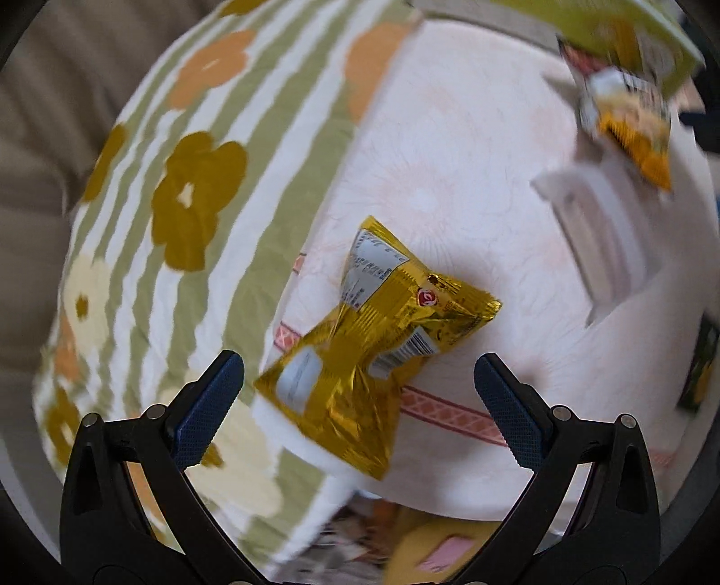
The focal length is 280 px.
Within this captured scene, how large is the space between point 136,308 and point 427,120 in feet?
1.90

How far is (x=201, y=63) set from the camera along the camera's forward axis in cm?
49.1

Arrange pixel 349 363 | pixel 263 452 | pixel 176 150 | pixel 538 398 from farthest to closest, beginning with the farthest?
1. pixel 176 150
2. pixel 263 452
3. pixel 349 363
4. pixel 538 398

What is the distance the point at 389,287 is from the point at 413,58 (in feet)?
0.69

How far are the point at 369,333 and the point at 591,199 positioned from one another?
0.15m

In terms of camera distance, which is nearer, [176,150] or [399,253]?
[399,253]

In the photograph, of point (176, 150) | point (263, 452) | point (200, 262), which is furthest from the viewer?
point (176, 150)

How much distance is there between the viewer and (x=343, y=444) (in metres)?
0.12

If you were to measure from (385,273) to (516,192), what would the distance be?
0.356 feet

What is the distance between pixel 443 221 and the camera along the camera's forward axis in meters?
0.16

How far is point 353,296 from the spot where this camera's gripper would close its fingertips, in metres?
0.03

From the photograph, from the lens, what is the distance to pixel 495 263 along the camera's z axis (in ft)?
0.50

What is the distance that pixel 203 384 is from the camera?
0.08 meters

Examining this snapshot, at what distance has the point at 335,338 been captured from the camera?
125 millimetres

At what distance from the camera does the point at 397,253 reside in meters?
0.14

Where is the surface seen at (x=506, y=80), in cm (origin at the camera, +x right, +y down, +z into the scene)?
(12.3, -16.4, 16.7)

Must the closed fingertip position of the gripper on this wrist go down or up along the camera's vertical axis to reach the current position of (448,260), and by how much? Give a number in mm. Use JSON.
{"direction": "up", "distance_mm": 44}

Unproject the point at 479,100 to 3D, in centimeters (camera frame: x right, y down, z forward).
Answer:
(9.2, -13.5, 16.9)

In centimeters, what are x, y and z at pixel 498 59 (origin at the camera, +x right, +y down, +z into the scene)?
(12.6, -19.7, 17.0)

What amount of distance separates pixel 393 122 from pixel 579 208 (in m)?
0.14

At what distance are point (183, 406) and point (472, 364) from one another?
145 millimetres

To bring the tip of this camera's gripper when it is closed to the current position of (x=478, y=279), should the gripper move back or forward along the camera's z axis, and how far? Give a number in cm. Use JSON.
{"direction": "forward", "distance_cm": 2.3}

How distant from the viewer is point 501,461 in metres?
0.13

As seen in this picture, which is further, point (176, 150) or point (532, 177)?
point (176, 150)

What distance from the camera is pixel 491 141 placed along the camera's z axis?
0.536 feet

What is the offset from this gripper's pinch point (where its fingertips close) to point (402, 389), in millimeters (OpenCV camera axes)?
(25, 31, 21)

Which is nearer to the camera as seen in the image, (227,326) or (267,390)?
(267,390)
